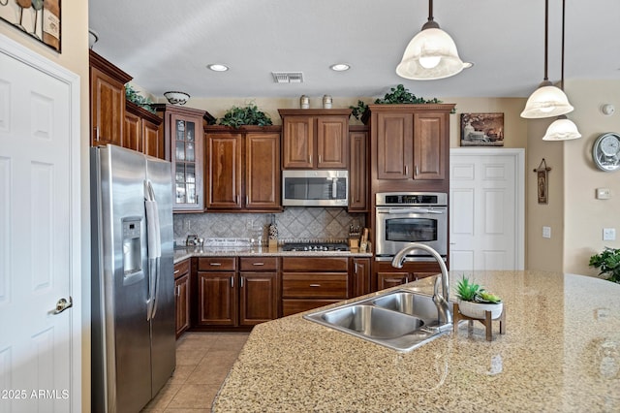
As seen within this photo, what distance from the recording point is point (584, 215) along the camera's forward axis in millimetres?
3643

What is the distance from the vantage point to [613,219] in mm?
3639

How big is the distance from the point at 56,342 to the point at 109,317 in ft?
1.04

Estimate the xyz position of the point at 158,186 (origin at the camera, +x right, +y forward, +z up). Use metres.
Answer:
(-1.08, 2.51, 0.14)

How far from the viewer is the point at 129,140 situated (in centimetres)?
304

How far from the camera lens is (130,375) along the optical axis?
7.06 ft

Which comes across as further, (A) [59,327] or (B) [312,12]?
(B) [312,12]

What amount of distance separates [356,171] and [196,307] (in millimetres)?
2341

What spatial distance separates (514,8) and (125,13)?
8.64ft

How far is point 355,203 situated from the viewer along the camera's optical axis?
407 cm

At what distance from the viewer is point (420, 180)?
3805mm

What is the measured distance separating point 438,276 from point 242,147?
3033 millimetres

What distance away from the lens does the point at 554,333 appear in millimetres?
1380

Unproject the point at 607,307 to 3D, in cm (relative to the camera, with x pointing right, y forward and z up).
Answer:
(145, 172, -49)

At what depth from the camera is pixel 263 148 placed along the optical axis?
4098mm

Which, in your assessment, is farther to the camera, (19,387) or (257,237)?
(257,237)

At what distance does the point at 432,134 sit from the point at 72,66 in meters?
3.20

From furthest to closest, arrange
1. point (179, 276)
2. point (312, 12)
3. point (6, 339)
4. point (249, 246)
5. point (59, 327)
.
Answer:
1. point (249, 246)
2. point (179, 276)
3. point (312, 12)
4. point (59, 327)
5. point (6, 339)

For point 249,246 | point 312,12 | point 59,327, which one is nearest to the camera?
point 59,327

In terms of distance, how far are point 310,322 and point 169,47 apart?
8.43 ft

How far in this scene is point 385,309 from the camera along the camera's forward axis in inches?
65.6

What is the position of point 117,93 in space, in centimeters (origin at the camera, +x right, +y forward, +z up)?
(-144, 264, 85)
